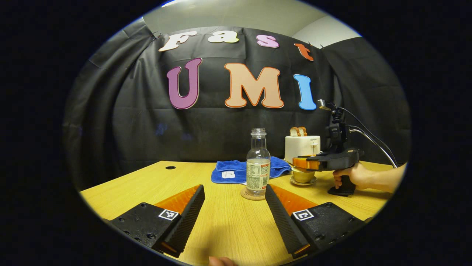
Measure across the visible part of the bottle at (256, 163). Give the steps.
Physical span ≈ 5.8 cm
Endpoints: (246, 162), (270, 166)
Apparent span = √((270 − 246)² + (166 − 162)²) = 24 px
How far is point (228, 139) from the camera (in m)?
0.62
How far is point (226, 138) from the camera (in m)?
0.62
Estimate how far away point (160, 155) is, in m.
0.59
